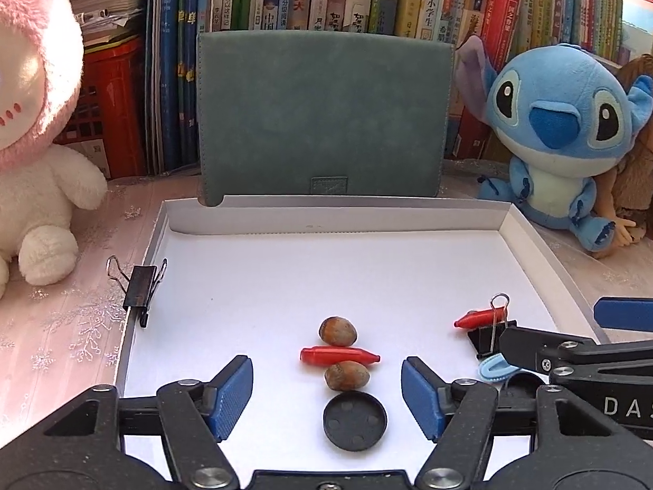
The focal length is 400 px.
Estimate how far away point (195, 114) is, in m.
0.328
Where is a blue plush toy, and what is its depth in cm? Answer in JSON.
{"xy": [556, 108], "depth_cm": 26.7}
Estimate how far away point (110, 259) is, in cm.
25.9
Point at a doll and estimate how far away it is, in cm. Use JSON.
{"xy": [632, 194], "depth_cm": 36.3}
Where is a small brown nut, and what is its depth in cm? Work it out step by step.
Location: (336, 330)
Edges: (319, 328), (357, 334)
Size in the image = √((357 - 319)² + (334 - 328)²) = 38 px
Real size ≈ 2.2 cm
Distance from the camera = focal length · real size / size in the image = 400 · 2.2 / 38 = 23.2 cm
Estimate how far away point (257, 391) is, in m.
0.208
